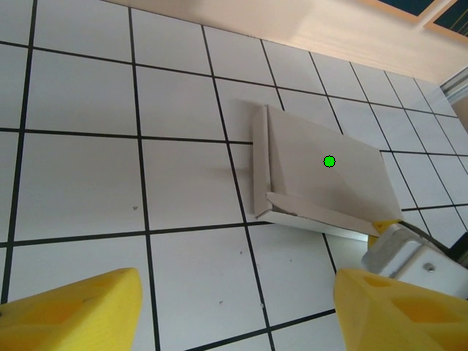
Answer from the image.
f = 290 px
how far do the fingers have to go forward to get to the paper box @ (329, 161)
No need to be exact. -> 25cm.
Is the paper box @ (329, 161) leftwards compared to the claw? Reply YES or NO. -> NO.
